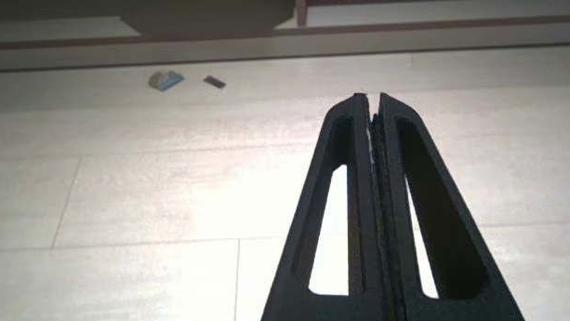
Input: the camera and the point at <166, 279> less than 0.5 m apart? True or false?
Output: False
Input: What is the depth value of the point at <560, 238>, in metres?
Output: About 0.886 m
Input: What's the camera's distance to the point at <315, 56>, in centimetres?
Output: About 121.8 cm
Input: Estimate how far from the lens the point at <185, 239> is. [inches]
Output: About 36.6 in
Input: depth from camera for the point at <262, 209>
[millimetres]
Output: About 961 mm
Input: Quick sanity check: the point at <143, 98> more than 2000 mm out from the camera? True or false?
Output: False
